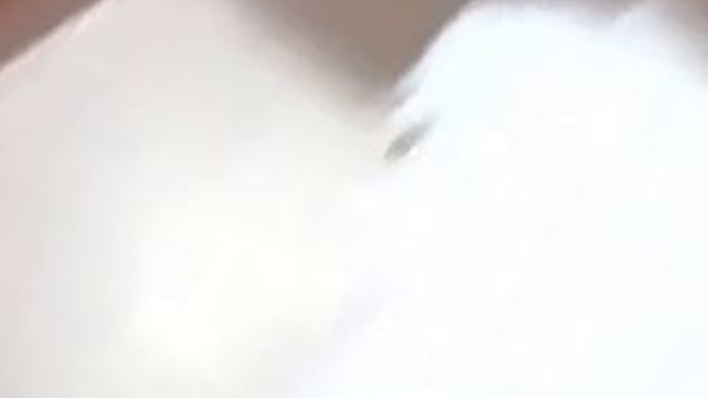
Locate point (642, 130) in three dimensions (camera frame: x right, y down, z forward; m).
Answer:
(0.095, -0.022, 0.548)

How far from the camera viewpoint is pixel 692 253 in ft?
1.733

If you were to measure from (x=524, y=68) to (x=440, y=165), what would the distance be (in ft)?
0.144

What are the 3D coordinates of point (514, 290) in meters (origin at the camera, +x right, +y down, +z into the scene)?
(0.051, 0.029, 0.530)

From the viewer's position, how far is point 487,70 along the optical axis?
0.555 metres

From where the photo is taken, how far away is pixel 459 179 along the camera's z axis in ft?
1.784

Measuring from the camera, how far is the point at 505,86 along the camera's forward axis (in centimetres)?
55.2

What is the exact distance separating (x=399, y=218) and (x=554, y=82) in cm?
7.0

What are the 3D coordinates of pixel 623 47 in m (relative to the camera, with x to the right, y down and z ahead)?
(0.091, -0.051, 0.564)

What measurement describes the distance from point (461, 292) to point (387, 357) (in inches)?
1.28

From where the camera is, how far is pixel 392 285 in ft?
1.741

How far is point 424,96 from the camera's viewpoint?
1.811 ft

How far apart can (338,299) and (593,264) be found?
82 millimetres

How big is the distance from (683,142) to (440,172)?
81 mm

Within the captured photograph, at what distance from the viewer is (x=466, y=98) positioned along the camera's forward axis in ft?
1.808

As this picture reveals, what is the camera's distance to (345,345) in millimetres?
521

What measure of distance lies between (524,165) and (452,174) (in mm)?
24

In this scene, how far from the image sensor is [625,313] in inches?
20.68
